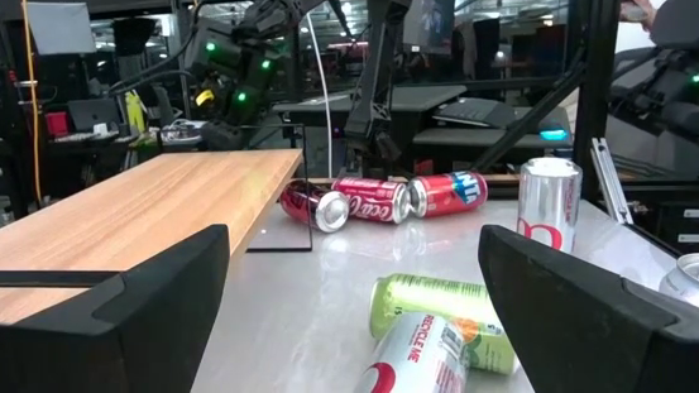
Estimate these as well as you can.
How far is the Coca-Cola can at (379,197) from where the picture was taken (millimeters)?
642 millimeters, roughly.

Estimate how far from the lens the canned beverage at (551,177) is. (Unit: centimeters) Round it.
Around 48 centimeters.

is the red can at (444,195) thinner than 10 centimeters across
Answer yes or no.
Yes.

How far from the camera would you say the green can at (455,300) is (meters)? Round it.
Looks like 0.34 meters.

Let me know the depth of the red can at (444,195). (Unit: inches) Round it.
It's about 26 inches away.

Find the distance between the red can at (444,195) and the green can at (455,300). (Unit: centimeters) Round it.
Estimated: 34 centimeters.

